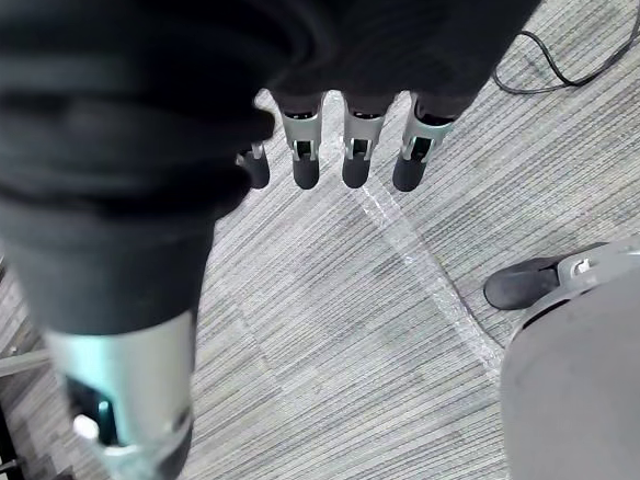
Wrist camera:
Range to the point at (543, 338)? Tell me briefly.
Answer: Depth: 0.186 meters.
Say the depth of the point at (270, 237). Tell me briefly.
Answer: Around 0.687 meters.
the depth at the point at (467, 160)? Tell me briefly.
Answer: Around 0.542 meters.
The point at (236, 42) vs the point at (575, 346), which is nearer the lens? Answer in a sentence.
Answer: The nearer one is the point at (236, 42).
Using depth, how far is the point at (467, 160) from the point at (288, 469)? Tell me briefly.
Answer: Looks like 0.676 meters.
